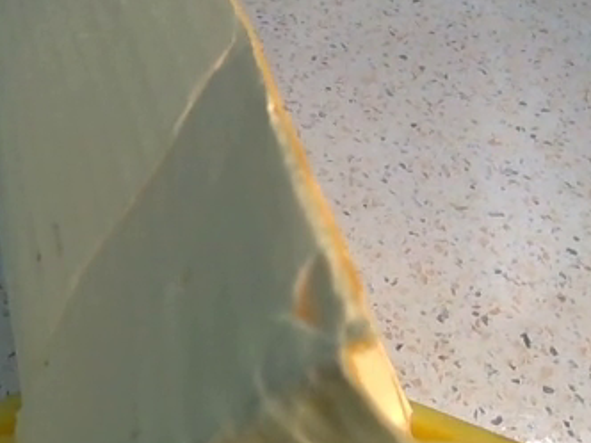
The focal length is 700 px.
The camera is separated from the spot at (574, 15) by 38.3 centimeters.
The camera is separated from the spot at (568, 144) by 31.6 centimeters.
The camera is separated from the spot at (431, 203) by 27.9 centimeters.
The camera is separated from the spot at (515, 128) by 31.5 centimeters.
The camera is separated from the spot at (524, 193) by 29.2 centimeters.
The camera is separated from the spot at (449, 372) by 23.4 centimeters.
